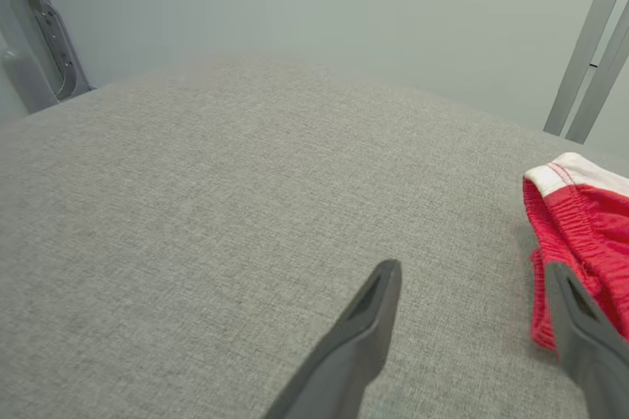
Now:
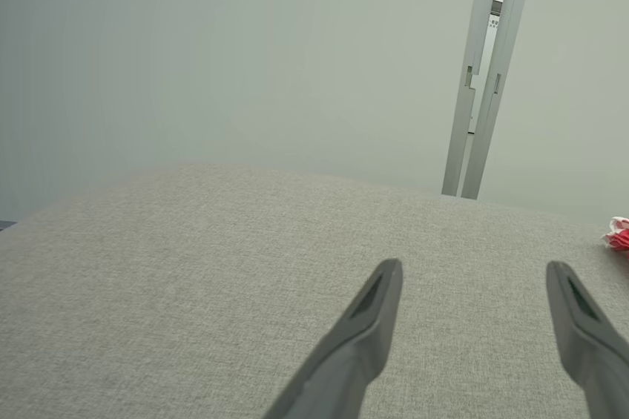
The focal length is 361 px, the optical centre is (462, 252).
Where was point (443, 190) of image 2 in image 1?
[548, 128]
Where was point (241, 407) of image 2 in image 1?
[219, 401]
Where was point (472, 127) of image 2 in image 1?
[597, 56]
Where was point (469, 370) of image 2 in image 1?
[544, 417]
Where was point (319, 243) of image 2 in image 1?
[379, 175]
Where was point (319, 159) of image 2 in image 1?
[413, 68]
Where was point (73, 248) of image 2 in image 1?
[104, 135]
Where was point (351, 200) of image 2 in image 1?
[434, 123]
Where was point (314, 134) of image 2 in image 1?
[412, 38]
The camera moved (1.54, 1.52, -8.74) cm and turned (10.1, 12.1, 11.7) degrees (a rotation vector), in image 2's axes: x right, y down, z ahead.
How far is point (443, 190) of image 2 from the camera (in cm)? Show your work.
Same point in image 1: (548, 128)
Lens distortion: small
Without the rotation = (548, 128) rotated by (-10.1, -12.1, -11.7) degrees = (450, 191)
Parallax in x = 450 − 443 = 7 px, too small to triangulate
Estimated depth ≈ 78.3 cm
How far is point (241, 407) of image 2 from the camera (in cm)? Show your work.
Same point in image 1: (219, 401)
Lens distortion: too large to triangulate
Estimated depth ≈ 18.7 cm
